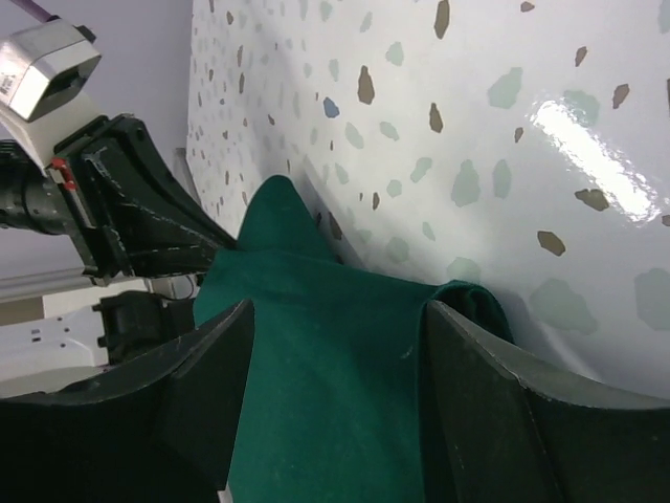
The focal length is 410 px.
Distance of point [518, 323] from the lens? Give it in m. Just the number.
0.155
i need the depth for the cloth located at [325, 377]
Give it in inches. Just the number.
6.7
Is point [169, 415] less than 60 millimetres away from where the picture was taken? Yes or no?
no
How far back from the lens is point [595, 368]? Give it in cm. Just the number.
13.2
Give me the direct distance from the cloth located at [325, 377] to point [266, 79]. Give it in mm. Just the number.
246
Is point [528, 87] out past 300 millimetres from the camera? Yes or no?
no
